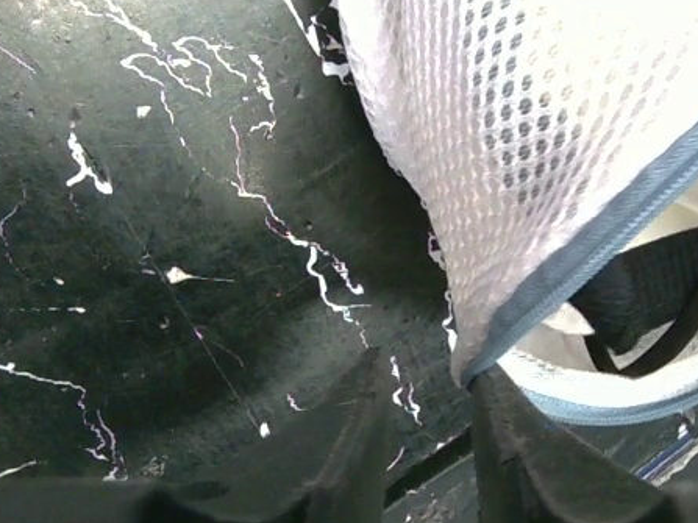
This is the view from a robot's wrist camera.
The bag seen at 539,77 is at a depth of 0.11 m.
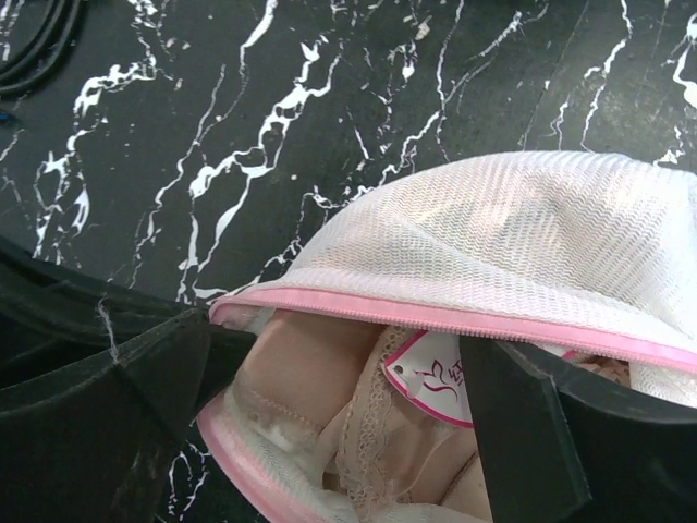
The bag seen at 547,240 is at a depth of 0.13 m.
